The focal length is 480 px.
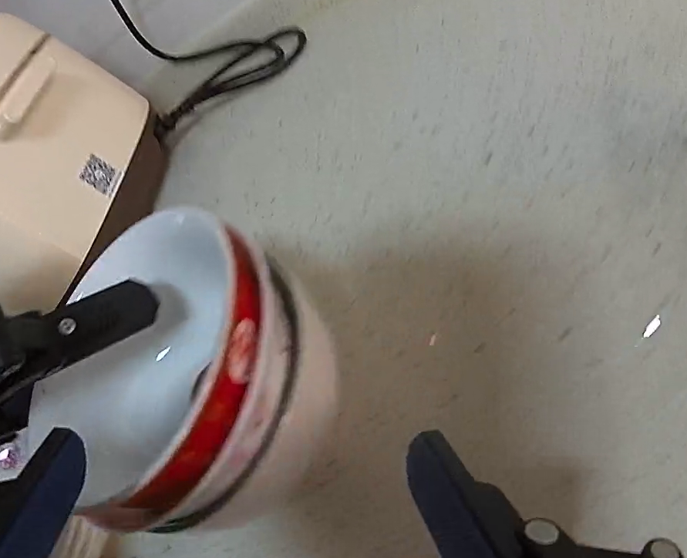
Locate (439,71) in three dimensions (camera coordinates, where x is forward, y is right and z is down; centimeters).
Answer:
(27.6, 6.5, -12.9)

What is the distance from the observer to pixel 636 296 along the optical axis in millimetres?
160

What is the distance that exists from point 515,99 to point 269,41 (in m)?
0.261

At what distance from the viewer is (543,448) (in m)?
0.155

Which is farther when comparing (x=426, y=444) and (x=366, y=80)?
(x=366, y=80)

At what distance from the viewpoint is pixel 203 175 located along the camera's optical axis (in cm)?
37.0

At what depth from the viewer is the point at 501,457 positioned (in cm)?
16.2

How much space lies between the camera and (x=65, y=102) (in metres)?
0.263

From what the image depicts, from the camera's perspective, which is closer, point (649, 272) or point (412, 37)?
point (649, 272)

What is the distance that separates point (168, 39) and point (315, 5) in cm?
15.1

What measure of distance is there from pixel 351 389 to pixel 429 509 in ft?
0.382

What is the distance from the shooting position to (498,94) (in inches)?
9.50

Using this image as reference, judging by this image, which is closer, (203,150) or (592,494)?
(592,494)

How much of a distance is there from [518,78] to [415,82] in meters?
0.069

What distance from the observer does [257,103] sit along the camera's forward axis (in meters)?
0.378

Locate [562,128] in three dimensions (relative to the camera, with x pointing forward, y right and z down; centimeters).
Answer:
(21.1, 11.1, -7.4)

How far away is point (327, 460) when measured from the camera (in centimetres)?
20.0

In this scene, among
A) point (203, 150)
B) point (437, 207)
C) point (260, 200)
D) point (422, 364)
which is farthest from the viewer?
point (203, 150)

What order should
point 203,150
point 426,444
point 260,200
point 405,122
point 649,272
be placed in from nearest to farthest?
point 426,444, point 649,272, point 405,122, point 260,200, point 203,150

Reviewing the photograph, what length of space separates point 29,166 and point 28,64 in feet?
0.256

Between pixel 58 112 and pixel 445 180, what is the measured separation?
24.2 cm

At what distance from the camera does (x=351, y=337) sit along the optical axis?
224 millimetres

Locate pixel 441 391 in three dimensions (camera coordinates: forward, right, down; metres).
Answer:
(0.188, 0.041, 0.045)
